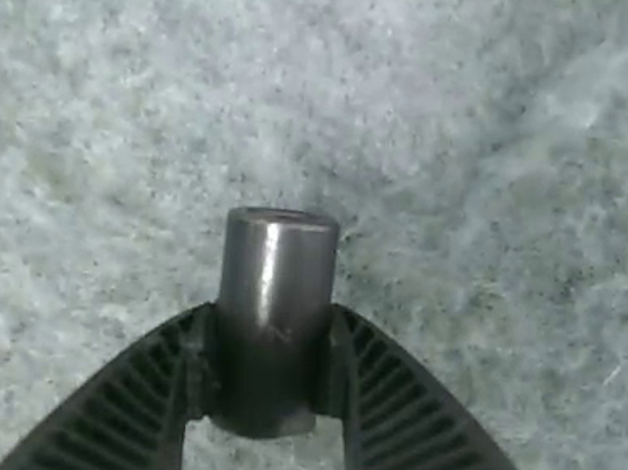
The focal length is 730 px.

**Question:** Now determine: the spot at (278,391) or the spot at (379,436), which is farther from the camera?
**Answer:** the spot at (278,391)

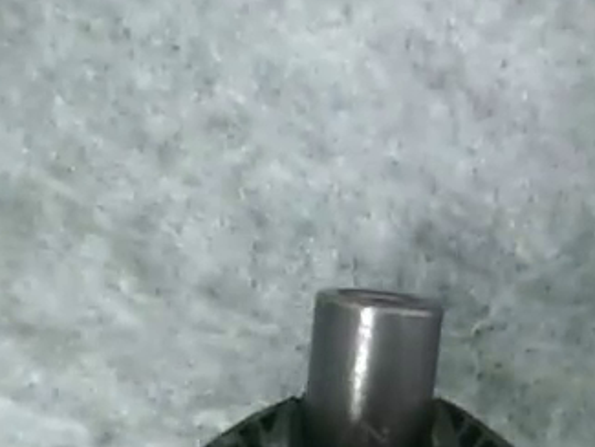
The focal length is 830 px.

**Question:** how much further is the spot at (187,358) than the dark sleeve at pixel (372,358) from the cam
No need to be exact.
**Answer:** around 2cm

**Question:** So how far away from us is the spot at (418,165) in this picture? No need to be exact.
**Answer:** around 14cm

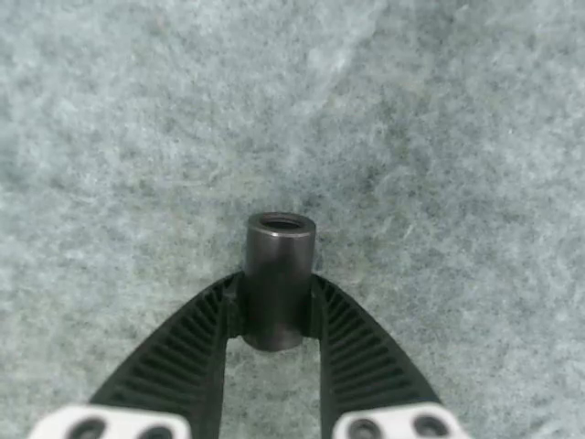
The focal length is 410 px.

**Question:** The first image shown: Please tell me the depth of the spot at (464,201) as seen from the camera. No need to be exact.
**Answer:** around 15cm

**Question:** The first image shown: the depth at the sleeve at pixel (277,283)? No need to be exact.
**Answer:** around 12cm

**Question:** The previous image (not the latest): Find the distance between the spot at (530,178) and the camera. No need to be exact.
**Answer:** around 14cm

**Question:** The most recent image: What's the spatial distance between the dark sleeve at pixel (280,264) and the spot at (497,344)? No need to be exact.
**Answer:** around 9cm

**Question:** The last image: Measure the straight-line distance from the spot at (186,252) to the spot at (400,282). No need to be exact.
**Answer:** around 7cm

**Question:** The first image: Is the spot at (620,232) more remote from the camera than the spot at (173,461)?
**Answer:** yep

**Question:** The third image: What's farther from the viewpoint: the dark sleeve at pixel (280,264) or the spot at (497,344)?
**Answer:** the spot at (497,344)

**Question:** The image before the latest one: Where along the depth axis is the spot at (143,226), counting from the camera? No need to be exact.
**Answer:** around 14cm

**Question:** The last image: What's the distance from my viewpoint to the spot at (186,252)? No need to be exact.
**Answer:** around 13cm

